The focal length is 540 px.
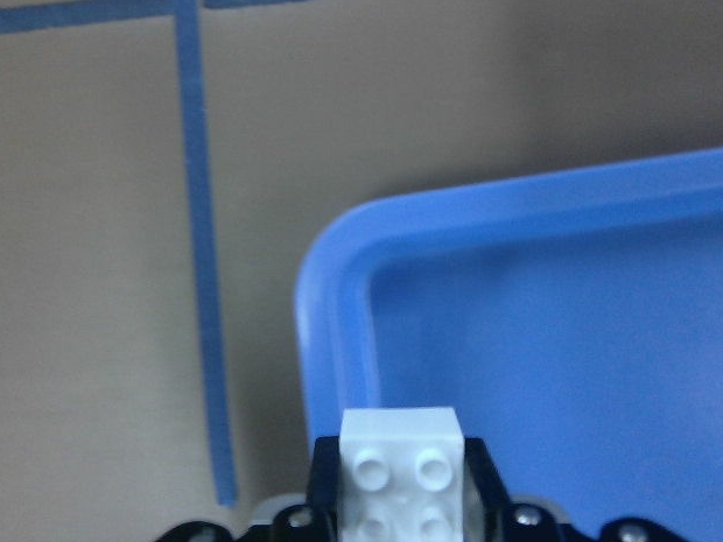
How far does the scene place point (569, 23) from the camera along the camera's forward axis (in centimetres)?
21.4

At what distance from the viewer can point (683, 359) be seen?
0.739 feet

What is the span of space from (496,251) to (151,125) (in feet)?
0.50

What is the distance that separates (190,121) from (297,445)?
0.15 meters

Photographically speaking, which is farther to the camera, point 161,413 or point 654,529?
point 161,413

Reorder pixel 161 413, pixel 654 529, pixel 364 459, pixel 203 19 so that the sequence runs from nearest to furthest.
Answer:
pixel 654 529, pixel 364 459, pixel 203 19, pixel 161 413

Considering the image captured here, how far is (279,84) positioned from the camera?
0.22m

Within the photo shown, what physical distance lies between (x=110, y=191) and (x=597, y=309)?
210 mm

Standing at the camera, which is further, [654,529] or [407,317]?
[407,317]

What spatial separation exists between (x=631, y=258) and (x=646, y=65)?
0.08 metres

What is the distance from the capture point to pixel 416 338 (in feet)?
0.75

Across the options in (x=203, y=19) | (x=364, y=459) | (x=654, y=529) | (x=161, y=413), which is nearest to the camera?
(x=654, y=529)

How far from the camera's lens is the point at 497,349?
0.748ft

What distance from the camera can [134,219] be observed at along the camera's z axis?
23.0 cm

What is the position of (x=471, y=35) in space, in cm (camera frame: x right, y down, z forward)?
(4.4, -9.4, 21.6)

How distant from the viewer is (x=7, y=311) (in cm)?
23.7

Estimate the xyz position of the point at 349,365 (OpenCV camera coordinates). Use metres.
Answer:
(-0.005, 0.036, 0.209)

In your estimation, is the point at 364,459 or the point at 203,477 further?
the point at 203,477

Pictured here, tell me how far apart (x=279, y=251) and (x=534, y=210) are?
10.4cm

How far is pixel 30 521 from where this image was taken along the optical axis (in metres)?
0.25

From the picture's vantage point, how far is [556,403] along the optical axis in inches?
9.05

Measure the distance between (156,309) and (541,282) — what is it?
6.45 inches

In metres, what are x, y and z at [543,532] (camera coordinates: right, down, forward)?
(0.035, 0.050, 0.104)
